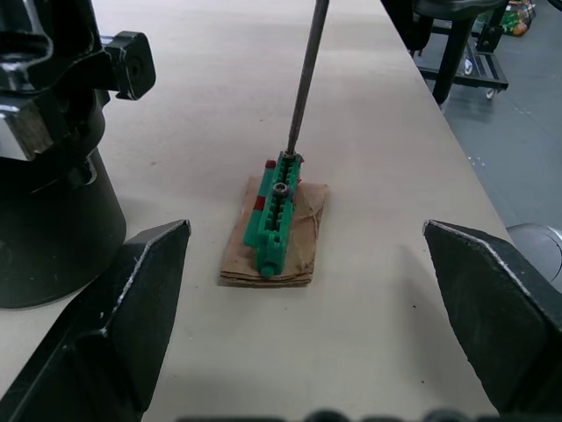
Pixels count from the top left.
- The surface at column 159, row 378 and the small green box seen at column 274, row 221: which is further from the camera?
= small green box seen at column 274, row 221
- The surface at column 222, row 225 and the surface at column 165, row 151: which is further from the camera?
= surface at column 165, row 151
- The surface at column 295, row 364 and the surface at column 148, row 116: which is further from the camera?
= surface at column 148, row 116
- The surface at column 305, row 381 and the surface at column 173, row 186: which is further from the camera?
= surface at column 173, row 186
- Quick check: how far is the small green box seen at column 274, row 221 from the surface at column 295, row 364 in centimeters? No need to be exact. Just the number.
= 4
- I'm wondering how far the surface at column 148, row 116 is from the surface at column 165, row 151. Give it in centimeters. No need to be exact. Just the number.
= 3
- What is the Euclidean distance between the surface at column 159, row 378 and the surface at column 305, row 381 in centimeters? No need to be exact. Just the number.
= 3
